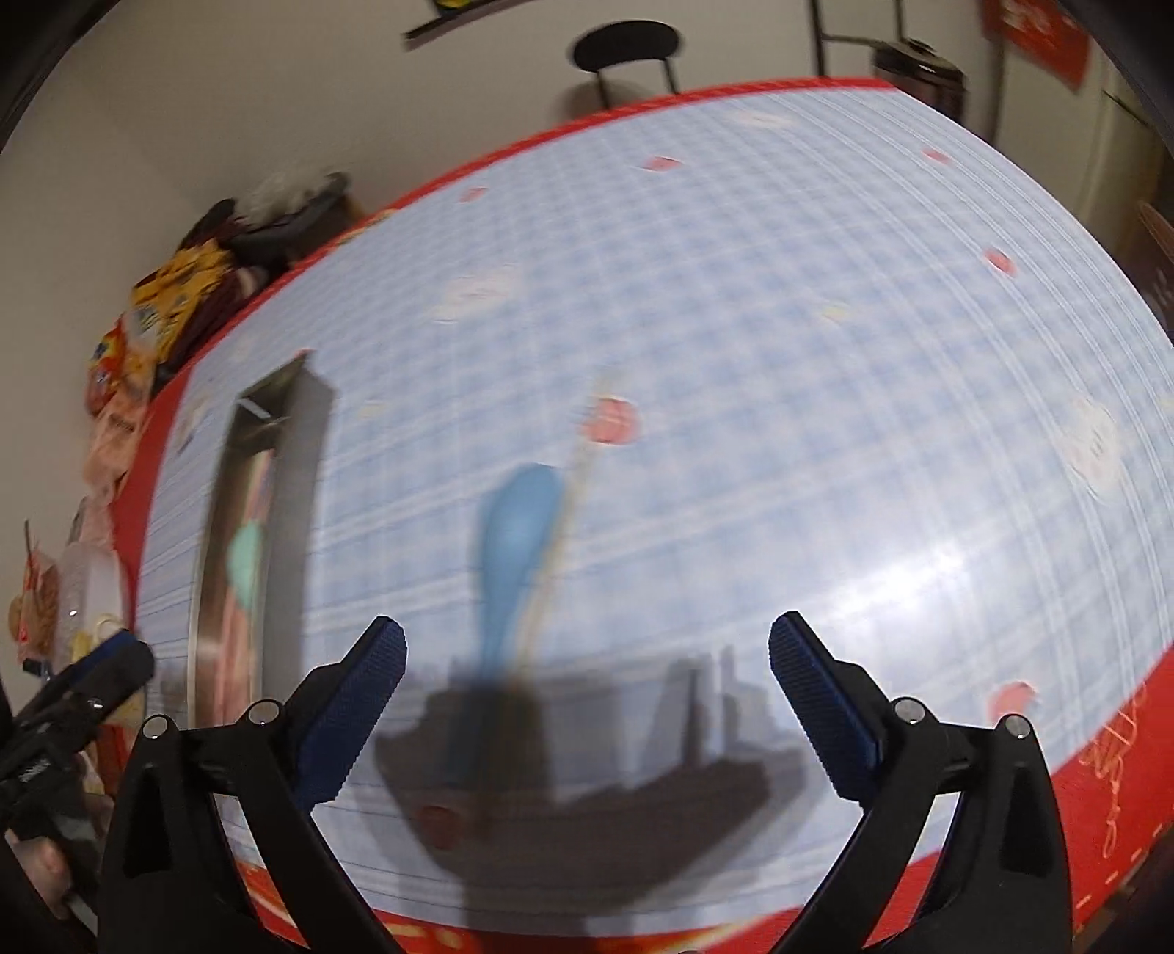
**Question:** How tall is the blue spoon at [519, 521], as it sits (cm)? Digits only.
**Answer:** 1.6

